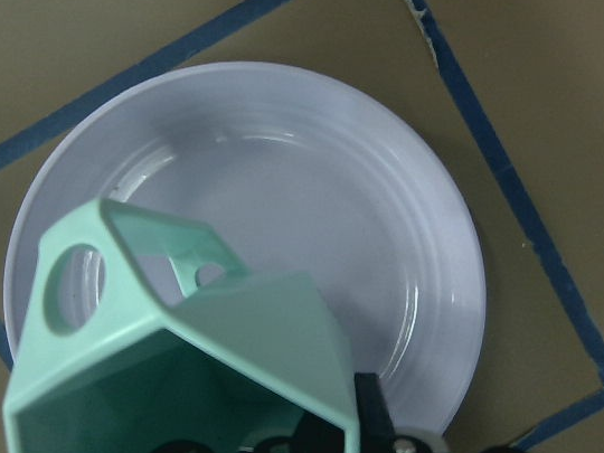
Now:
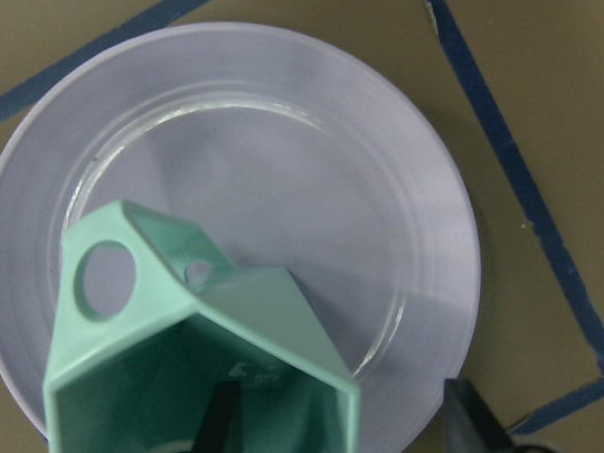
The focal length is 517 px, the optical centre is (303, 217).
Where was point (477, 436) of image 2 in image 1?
on the gripper
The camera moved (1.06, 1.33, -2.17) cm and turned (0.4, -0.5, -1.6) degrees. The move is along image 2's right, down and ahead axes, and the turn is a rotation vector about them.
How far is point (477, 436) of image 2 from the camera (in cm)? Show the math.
Match in image 1: it moves with the camera, so can't triangulate
Estimated depth ≈ 12.2 cm
